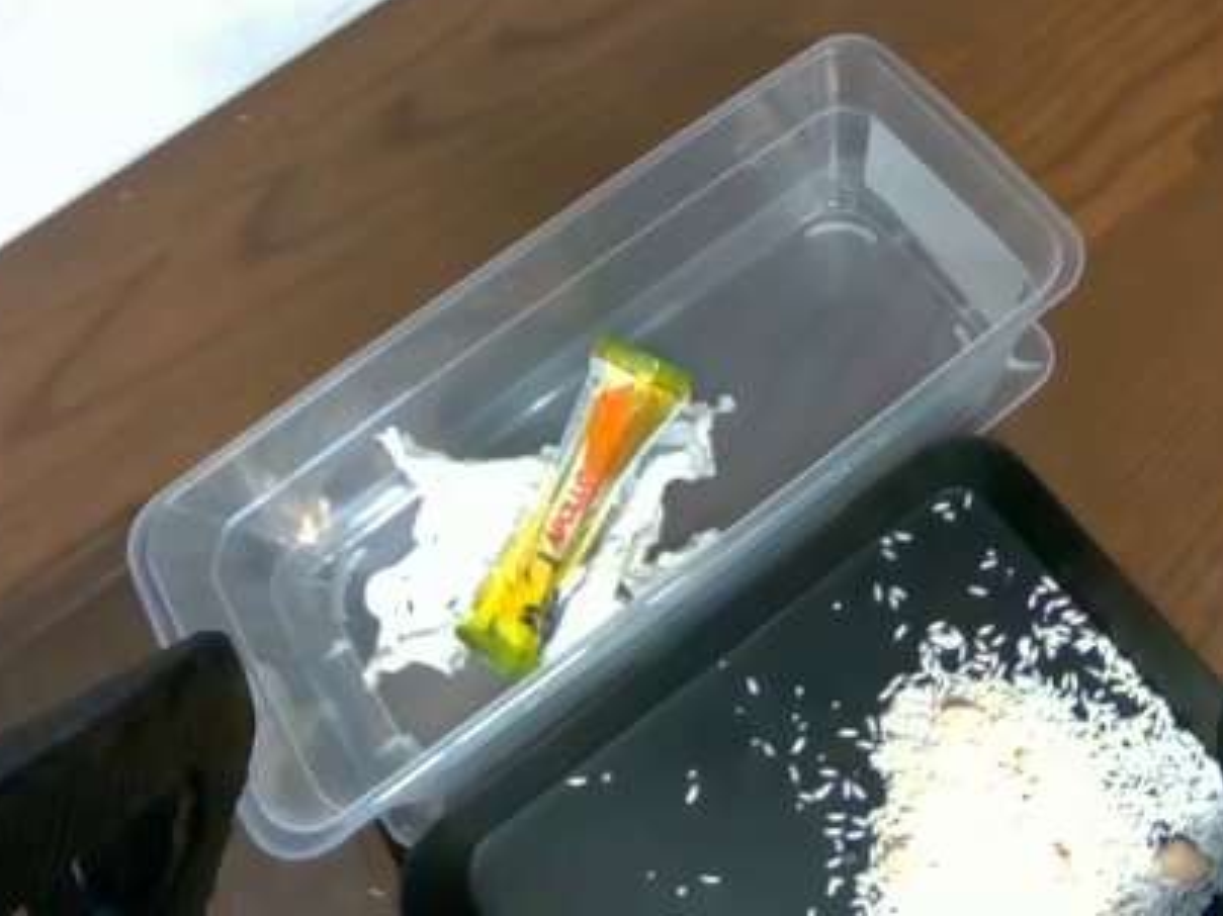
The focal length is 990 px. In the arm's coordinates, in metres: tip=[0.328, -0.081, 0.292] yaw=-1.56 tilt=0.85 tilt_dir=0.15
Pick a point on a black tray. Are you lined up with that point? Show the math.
Black tray: at (581, 838)
Going straight down, the gripper lands at: (845, 779)
Offset right in the image ≈ -0.099 m
Offset up in the image ≈ -0.022 m
Image right, in the arm's axes = (cos(yaw), sin(yaw)) = (cos(-1.56), sin(-1.56)) = (0.011, -1.000)
Image up, in the arm's axes = (-sin(yaw), cos(yaw)) = (1.000, 0.011)
Move = offset right * image right + offset up * image up = -0.099 * (0.011, -1.000) + (-0.022) * (1.000, 0.011) = (-0.023, 0.099) m
New position = tip + move = (0.328, -0.081) + (-0.023, 0.099) = (0.305, 0.018) m
Distance to move = sqrt((-0.023)^2 + 0.099^2) = 0.102 m
Lined up (within 0.02 m)? 0.102 >= 0.02, so no
